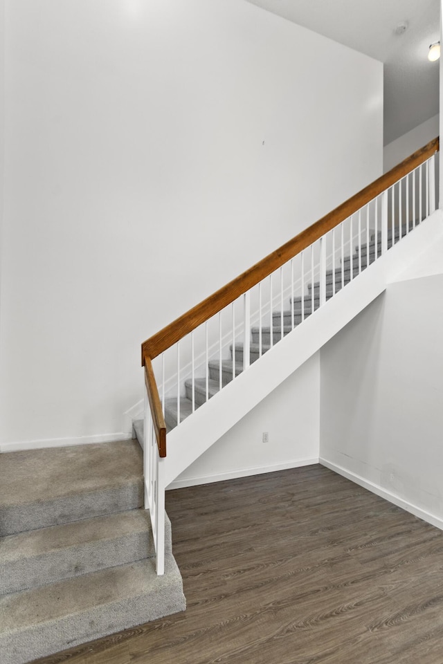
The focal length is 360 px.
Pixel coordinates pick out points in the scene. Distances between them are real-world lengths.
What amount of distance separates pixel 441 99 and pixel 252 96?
5.87 feet

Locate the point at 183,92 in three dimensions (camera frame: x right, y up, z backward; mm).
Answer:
(-363, 2265, -3395)

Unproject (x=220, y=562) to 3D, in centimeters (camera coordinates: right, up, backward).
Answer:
(-1, -142, -221)

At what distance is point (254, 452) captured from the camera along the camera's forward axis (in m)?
3.60

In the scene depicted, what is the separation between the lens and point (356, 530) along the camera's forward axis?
2551 millimetres

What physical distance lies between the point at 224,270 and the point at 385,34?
10.6 feet

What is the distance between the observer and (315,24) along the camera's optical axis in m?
3.88

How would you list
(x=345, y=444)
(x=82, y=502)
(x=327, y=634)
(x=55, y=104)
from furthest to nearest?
(x=345, y=444) > (x=55, y=104) > (x=82, y=502) > (x=327, y=634)

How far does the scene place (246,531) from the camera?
2555mm

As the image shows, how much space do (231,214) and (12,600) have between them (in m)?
3.28

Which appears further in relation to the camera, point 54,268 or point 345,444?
point 345,444

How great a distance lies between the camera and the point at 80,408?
3.03 meters

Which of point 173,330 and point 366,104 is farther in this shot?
point 366,104

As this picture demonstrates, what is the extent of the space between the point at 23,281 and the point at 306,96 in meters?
3.53

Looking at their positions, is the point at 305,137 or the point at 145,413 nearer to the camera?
the point at 145,413

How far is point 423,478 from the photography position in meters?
2.69

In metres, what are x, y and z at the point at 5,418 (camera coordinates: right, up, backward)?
(-1.71, -0.69, -2.84)

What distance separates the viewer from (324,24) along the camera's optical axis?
387 cm

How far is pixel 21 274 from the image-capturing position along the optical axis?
287cm

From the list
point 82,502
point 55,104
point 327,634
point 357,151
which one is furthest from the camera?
point 357,151

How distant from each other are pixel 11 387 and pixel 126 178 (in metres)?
2.01

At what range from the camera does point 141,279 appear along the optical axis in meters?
3.23

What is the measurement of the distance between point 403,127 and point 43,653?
7.32m
